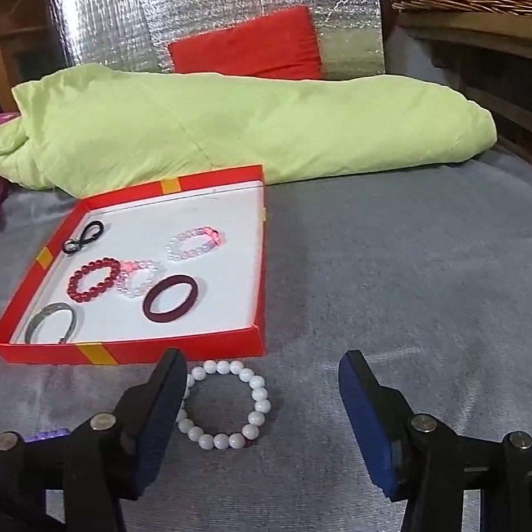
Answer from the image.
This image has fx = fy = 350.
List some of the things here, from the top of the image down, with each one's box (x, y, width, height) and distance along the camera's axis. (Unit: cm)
- red cushion: [168, 6, 154, 74], 78.2 cm
- black hair tie: [61, 220, 44, 36], 42.2 cm
- pink clear bead bracelet: [166, 226, 58, 35], 34.5 cm
- dark red bangle: [66, 257, 54, 45], 33.6 cm
- pink clear bead bracelet: [114, 260, 52, 38], 32.2 cm
- white bead bracelet: [176, 360, 95, 90], 19.3 cm

